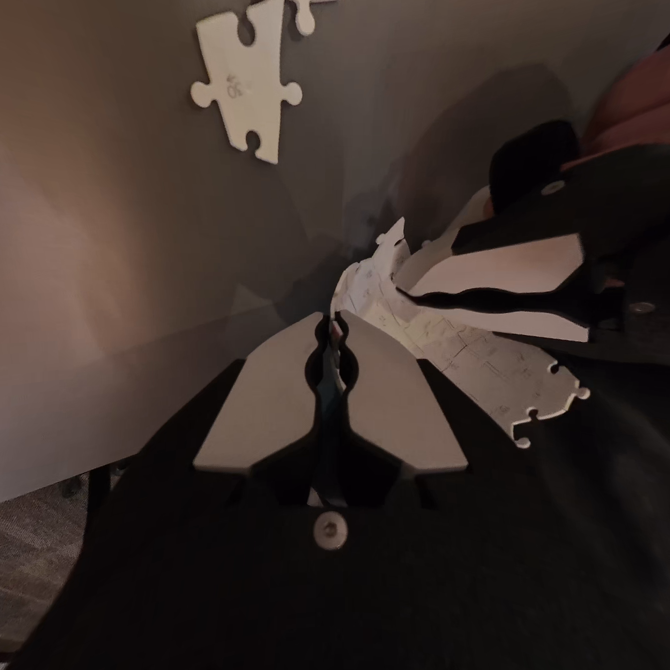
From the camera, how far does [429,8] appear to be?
0.101m

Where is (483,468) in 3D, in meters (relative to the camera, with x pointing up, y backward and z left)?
(-0.030, -0.063, -0.033)

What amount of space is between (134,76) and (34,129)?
0.030 m

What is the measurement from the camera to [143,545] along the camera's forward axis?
5.0cm

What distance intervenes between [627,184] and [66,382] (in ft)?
0.667

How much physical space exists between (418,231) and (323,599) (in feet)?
0.548

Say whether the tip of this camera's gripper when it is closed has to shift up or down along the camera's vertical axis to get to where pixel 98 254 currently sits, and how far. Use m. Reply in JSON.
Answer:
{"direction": "up", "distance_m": 0.018}

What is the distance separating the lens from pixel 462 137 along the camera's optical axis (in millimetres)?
140

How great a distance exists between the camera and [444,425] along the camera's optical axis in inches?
2.85

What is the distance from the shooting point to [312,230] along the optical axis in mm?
132

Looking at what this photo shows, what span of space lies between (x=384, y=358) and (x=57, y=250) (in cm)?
11.4

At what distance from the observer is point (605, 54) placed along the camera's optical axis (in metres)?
0.151

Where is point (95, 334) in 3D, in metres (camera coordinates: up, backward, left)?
(0.000, -0.114, 0.097)

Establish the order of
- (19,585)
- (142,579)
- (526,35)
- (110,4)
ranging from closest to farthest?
(142,579) < (110,4) < (526,35) < (19,585)

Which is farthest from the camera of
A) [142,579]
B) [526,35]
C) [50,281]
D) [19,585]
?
[19,585]

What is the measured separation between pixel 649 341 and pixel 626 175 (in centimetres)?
6.6

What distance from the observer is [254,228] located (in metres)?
0.119

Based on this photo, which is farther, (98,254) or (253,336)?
(253,336)

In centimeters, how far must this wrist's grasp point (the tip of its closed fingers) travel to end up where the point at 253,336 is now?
4.6

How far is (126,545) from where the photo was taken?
1.98 inches

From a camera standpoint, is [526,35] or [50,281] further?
[526,35]

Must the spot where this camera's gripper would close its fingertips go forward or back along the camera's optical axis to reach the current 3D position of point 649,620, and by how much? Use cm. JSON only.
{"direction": "forward", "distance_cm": 6.6}

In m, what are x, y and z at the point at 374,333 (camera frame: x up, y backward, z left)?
(0.001, -0.109, -0.015)

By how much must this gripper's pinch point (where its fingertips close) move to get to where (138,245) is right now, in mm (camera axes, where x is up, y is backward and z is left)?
(23, 41, 70)

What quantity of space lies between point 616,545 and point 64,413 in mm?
399

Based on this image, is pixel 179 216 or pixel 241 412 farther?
pixel 179 216

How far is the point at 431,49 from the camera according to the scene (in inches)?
4.30
